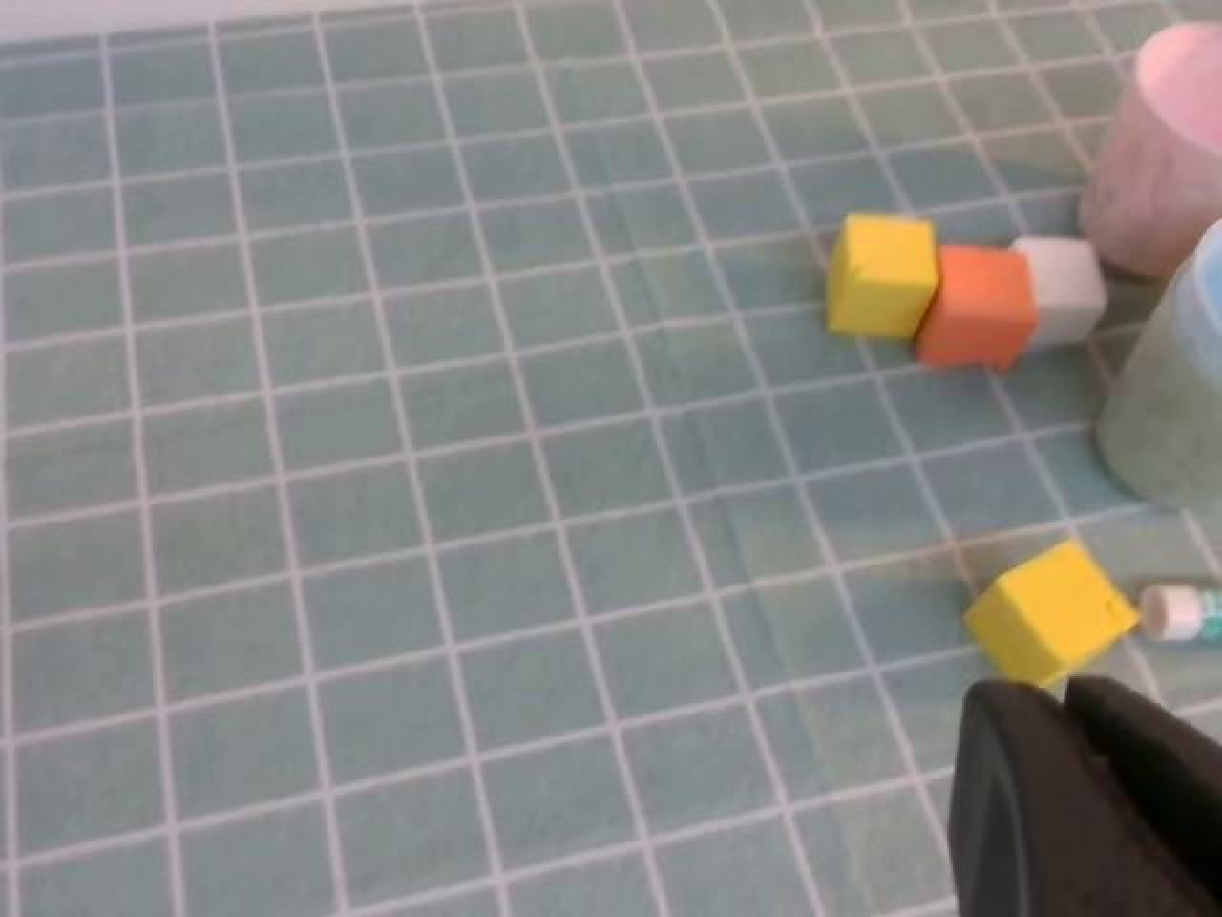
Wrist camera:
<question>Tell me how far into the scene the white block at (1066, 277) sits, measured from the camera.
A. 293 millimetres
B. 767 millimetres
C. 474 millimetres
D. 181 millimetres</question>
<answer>C</answer>
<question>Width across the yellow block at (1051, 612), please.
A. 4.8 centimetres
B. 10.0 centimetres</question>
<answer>A</answer>
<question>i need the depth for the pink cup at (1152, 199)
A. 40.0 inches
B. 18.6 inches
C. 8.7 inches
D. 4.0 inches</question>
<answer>B</answer>
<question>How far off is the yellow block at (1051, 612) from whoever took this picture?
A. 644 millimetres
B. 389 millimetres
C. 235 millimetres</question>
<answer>B</answer>
